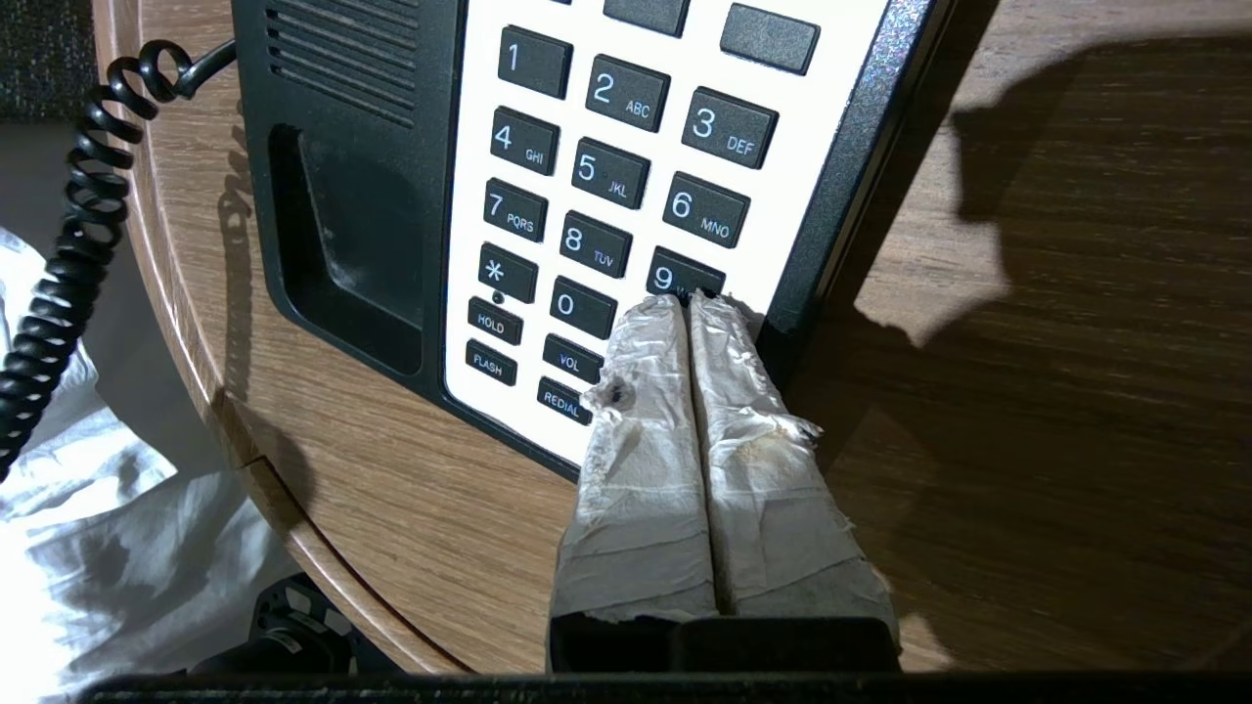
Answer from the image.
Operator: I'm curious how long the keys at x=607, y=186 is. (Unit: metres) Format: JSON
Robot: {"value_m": 0.014}
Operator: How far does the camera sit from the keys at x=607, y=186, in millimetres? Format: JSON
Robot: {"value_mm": 119}
